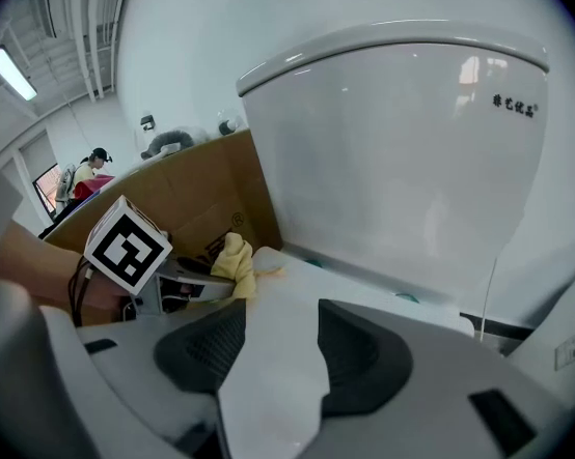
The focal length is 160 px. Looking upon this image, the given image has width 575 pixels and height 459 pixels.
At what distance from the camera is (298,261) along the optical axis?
25.9 cm

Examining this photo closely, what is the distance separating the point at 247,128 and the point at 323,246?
0.992 ft

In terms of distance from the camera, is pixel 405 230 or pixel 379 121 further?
pixel 405 230

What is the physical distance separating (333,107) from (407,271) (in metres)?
0.224

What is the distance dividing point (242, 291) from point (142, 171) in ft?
0.821

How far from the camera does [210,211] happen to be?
30.5cm

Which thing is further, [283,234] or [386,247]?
[283,234]

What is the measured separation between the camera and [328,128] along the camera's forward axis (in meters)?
0.146

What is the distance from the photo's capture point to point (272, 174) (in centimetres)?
24.1

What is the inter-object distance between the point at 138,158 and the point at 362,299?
692 mm

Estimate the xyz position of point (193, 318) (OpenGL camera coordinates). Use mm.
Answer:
(-45, -44, -63)

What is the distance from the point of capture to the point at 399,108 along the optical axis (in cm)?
9.6

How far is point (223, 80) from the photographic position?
385 millimetres

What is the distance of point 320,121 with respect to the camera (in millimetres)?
146

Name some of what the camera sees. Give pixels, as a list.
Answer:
- strip light [9,73]

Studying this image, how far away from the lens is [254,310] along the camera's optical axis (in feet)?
0.717

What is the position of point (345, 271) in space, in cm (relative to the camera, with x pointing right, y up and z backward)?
(10.2, -7.6, -26.6)

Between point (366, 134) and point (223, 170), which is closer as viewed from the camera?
point (366, 134)
